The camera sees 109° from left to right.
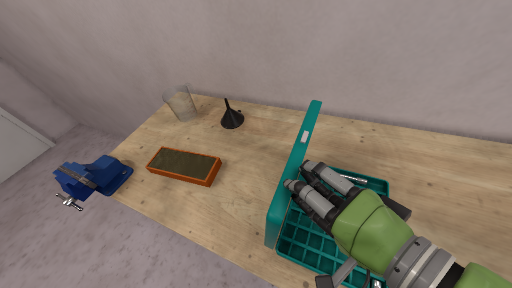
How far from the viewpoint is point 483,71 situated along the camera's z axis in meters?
0.50

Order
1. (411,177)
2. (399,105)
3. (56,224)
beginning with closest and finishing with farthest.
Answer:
(411,177) → (399,105) → (56,224)

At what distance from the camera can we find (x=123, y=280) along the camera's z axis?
130.5 centimetres

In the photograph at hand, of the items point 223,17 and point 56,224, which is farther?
point 56,224

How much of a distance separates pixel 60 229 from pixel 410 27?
105.01 inches

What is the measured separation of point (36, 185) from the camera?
6.670 ft

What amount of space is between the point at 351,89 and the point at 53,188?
2.91 metres

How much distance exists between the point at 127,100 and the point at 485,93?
1.99m

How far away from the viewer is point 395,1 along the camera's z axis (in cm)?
46.7

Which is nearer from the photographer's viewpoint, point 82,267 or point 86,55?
point 86,55

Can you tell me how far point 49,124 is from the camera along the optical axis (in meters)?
2.45

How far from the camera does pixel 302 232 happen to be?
0.51 metres

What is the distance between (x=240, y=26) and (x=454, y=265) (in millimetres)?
780

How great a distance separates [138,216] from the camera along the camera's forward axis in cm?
161.0

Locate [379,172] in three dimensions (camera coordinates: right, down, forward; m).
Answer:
(0.401, 0.093, 0.598)

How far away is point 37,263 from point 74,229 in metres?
0.29

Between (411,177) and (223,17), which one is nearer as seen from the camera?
(411,177)

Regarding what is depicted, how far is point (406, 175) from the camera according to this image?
1.897ft

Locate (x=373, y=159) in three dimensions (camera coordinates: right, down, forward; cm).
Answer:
(40.3, 5.3, 63.1)

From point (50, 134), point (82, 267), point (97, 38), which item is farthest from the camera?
point (50, 134)

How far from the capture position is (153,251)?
1403 mm

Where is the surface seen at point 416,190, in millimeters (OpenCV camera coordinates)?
(475, 138, 545)

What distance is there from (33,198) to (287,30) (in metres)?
2.91
